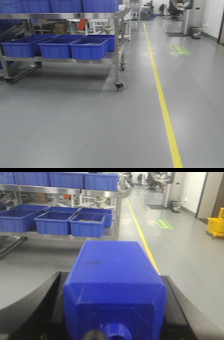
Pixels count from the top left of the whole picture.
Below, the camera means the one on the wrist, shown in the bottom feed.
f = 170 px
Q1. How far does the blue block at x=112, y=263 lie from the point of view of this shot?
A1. It's 0.1m away.

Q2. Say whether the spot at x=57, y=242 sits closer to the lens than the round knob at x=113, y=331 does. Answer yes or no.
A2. no

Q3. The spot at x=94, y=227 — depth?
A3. Depth: 1.8m.

